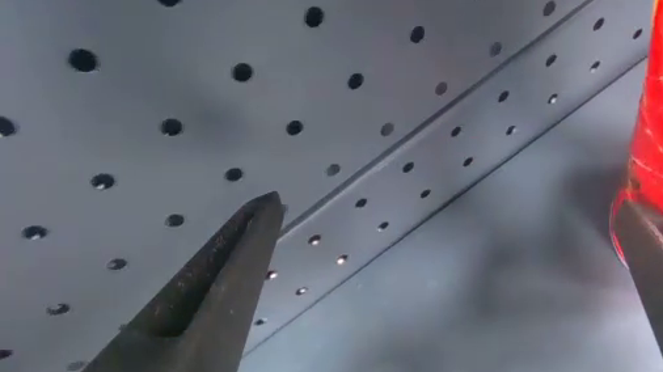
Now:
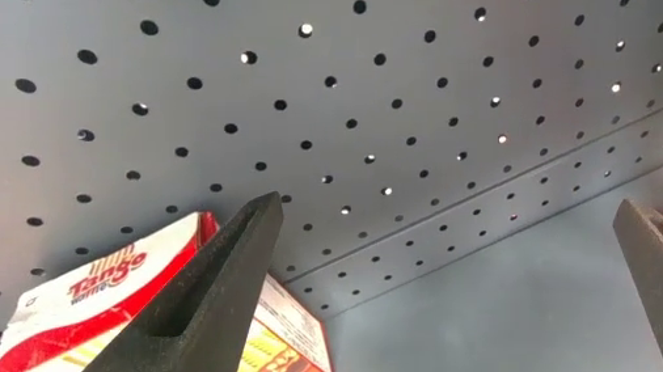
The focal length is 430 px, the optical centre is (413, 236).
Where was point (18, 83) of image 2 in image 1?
out of view
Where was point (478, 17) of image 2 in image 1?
out of view
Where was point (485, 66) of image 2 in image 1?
out of view
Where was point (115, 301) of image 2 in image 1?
out of view
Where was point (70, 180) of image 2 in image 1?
out of view
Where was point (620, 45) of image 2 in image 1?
out of view
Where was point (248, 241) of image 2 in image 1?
on the gripper
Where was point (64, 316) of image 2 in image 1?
out of view
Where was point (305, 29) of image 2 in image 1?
out of view
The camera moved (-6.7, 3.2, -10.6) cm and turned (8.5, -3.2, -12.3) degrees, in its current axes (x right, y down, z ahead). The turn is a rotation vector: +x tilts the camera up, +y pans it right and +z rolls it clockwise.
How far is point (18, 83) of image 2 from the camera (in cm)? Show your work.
Match in image 1: out of view, so can't triangulate
Estimated depth ≈ 15.3 cm
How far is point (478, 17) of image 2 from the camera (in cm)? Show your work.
Match in image 1: out of view, so can't triangulate
Estimated depth ≈ 19.2 cm
